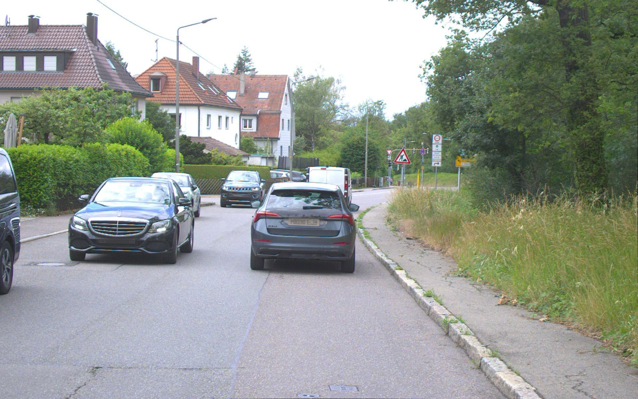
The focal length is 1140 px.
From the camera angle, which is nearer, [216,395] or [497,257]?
[216,395]

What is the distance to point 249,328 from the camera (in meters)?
11.7

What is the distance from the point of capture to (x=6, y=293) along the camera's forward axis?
13.9 m

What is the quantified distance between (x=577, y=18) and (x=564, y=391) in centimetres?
2117

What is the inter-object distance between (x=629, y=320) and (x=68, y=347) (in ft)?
16.7

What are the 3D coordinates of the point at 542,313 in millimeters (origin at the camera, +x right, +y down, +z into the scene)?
(2557, 1327, 12911)

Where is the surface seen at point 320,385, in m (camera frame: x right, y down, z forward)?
(0.03, 1.42, 8.56)

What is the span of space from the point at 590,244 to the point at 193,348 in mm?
4479

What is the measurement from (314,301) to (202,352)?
4496 millimetres

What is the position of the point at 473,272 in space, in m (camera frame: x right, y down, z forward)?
(2.40, 1.17, 17.45)

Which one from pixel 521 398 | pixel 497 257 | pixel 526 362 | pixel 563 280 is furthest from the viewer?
pixel 497 257

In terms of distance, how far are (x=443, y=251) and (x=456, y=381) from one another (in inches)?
582

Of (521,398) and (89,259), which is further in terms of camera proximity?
(89,259)

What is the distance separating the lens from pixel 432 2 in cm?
2789

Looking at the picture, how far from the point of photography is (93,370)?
9046 millimetres

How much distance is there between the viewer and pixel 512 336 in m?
10.8

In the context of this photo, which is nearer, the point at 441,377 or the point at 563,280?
the point at 441,377

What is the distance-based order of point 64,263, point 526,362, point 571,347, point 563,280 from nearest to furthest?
point 526,362, point 571,347, point 563,280, point 64,263

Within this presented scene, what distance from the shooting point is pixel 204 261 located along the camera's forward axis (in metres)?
19.8

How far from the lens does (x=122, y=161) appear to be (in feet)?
131

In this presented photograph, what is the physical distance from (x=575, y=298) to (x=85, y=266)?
28.4 ft

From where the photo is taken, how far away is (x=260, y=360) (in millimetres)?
9623

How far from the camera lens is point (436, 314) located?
13.2 meters
